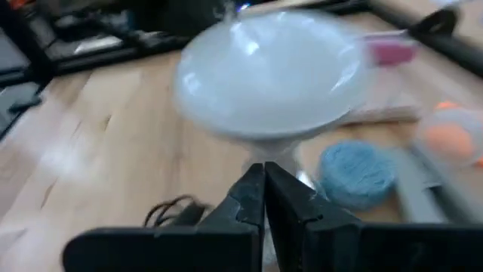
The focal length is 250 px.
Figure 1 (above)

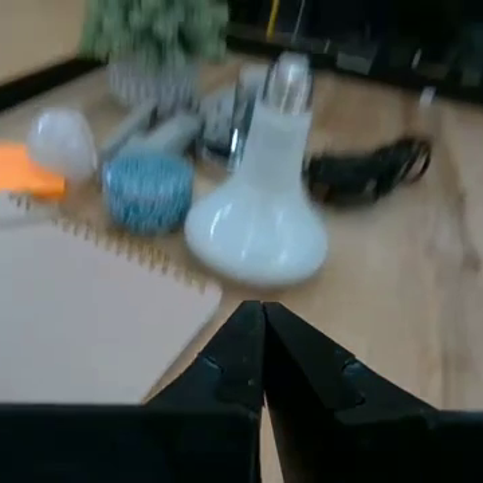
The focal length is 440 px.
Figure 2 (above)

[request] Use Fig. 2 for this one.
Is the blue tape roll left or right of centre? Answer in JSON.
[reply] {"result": "left"}
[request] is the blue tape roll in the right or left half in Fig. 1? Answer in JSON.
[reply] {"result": "right"}
